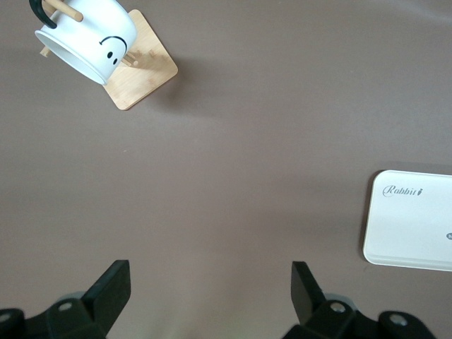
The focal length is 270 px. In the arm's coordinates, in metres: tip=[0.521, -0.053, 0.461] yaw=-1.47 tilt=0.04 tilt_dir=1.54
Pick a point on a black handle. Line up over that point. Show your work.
Black handle: at (38, 14)
Where the gripper would land: (231, 182)
Offset right in the image ≈ -0.199 m
Offset up in the image ≈ 0.228 m
Image right, in the arm's axes = (cos(yaw), sin(yaw)) = (cos(-1.47), sin(-1.47)) = (0.101, -0.995)
Image up, in the arm's axes = (-sin(yaw), cos(yaw)) = (0.995, 0.101)
Move = offset right × image right + offset up × image up = -0.199 × (0.101, -0.995) + 0.228 × (0.995, 0.101) = (0.207, 0.221) m
Goal = tip + move = (0.521, -0.053) + (0.207, 0.221) = (0.728, 0.168) m
Distance to move = √(0.207² + 0.221²) = 0.303 m
Lined up already (within 0.02 m)? 0.303 ≥ 0.02, so no
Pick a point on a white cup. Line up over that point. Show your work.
White cup: at (93, 45)
Where the gripper would land: (231, 182)
Offset right in the image ≈ -0.155 m
Offset up in the image ≈ 0.205 m
Image right, in the arm's axes = (cos(yaw), sin(yaw)) = (cos(-1.47), sin(-1.47)) = (0.101, -0.995)
Image up, in the arm's axes = (-sin(yaw), cos(yaw)) = (0.995, 0.101)
Move = offset right × image right + offset up × image up = -0.155 × (0.101, -0.995) + 0.205 × (0.995, 0.101) = (0.188, 0.175) m
Goal = tip + move = (0.521, -0.053) + (0.188, 0.175) = (0.709, 0.122) m
Distance to move = √(0.188² + 0.175²) = 0.257 m
Lined up already (within 0.02 m)? 0.257 ≥ 0.02, so no
